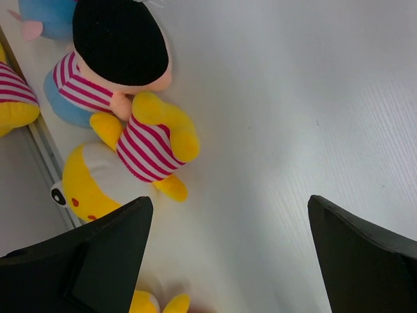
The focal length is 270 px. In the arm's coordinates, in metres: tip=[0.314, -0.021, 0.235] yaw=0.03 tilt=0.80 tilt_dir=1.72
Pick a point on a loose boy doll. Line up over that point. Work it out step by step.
Loose boy doll: at (119, 42)
Where the gripper would land: (251, 170)
Offset right in the picture ≈ -0.132 m
Offset up in the picture ≈ 0.141 m
Picture right, in the arm's axes = (cos(yaw), sin(yaw)) = (cos(0.03), sin(0.03)) = (1.000, 0.030)
Picture up, in the arm's axes = (-sin(yaw), cos(yaw)) = (-0.030, 1.000)
Move = offset right * picture right + offset up * picture up = -0.132 * (1.000, 0.030) + 0.141 * (-0.030, 1.000) = (-0.136, 0.137) m
New position = tip + move = (0.314, -0.021) + (-0.136, 0.137) = (0.178, 0.116) m
Length of the move = sqrt((-0.136)^2 + 0.137^2) = 0.193 m
Lined up before moving (within 0.02 m)? 0.193 >= 0.02, so no
